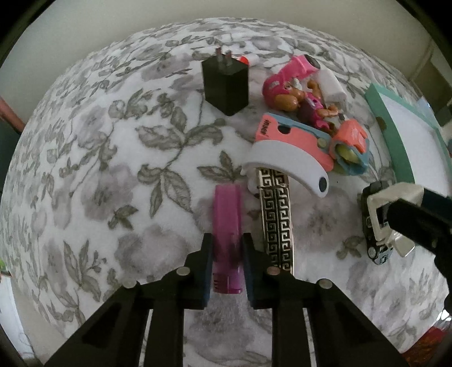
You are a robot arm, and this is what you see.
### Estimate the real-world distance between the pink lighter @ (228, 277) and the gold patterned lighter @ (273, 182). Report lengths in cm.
Around 7.2 cm.

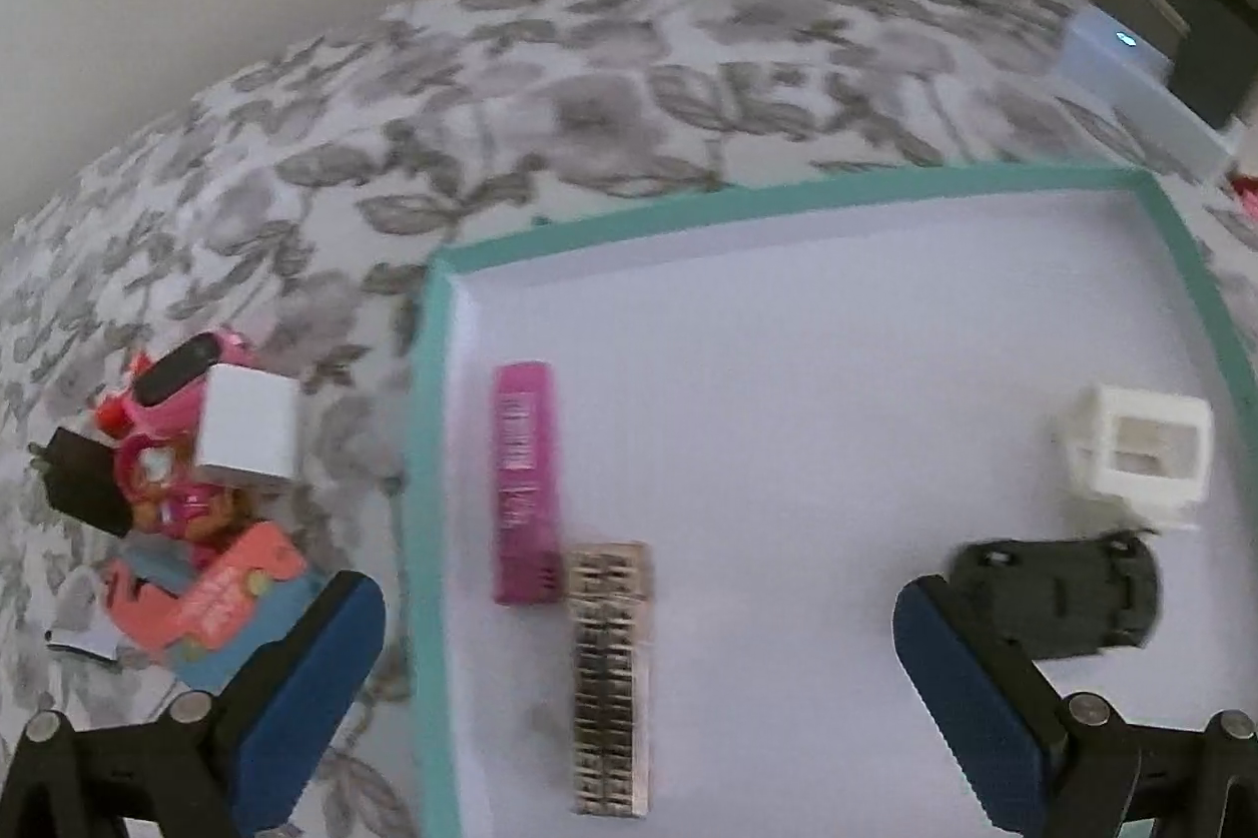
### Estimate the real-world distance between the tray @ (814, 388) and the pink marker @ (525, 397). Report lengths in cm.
Around 9.7 cm.

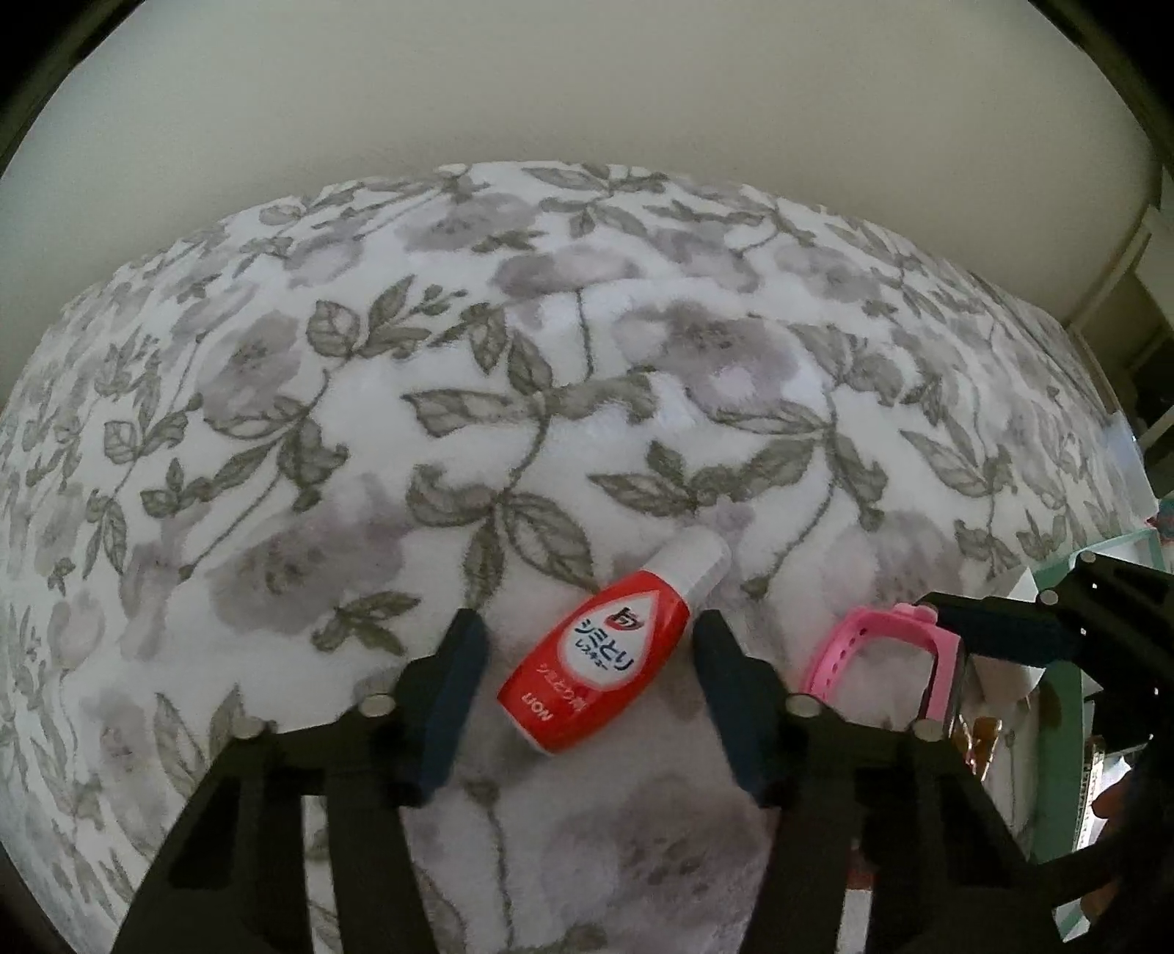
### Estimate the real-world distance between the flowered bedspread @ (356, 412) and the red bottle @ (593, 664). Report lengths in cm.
Around 12.6 cm.

